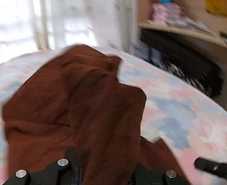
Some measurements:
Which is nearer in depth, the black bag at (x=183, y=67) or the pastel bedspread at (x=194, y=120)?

pastel bedspread

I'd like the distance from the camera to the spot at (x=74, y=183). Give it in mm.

62

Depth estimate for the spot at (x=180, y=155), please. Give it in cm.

25.1

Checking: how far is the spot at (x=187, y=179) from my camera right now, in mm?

196

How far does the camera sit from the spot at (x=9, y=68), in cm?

67.9

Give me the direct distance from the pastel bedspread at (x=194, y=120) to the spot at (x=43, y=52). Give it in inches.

43.2

